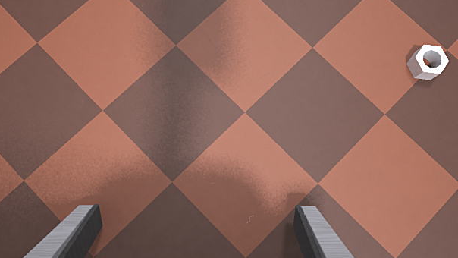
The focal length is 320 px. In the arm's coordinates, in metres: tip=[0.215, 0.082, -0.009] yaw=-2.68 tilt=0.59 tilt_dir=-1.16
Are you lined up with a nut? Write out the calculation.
Nut: at (432, 58)
Going straight down, the gripper lands at: (197, 215)
Error right in the image: about 0.105 m
Error up in the image: about 0.072 m
Image right, in the arm's axes = (cos(yaw), sin(yaw)) = (cos(-2.68), sin(-2.68)) = (-0.895, -0.445)
Image up, in the arm's axes = (-sin(yaw), cos(yaw)) = (0.445, -0.895)
Move = error right * image right + error up * image up = 0.105 * (-0.895, -0.445) + 0.072 * (0.445, -0.895) = (-0.062, -0.111) m
Goal = tip + move = (0.215, 0.082) + (-0.062, -0.111) = (0.153, -0.029) m
Length of the move = sqrt((-0.062)^2 + (-0.111)^2) = 0.127 m
Lined up (within 0.02 m)? 0.127 >= 0.02, so no
